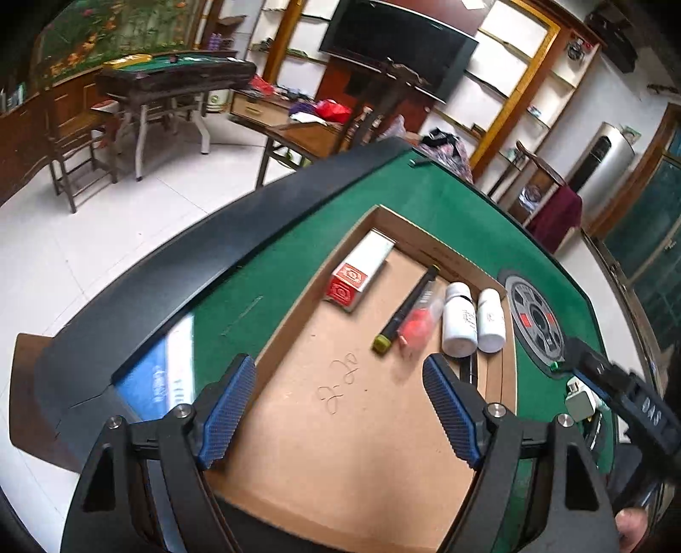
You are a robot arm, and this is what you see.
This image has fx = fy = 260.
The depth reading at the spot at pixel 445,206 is 0.46 m.
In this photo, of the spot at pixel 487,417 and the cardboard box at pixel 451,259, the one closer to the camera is the spot at pixel 487,417.
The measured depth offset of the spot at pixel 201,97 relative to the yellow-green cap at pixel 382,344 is 1.02 m.
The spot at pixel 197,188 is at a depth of 1.32 m.
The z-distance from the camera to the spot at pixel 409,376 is 0.20 m.
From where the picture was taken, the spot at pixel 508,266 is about 0.42 m away.
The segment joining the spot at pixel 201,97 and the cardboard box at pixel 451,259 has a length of 1.86 m.
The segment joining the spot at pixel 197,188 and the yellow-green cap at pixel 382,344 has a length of 1.56 m.
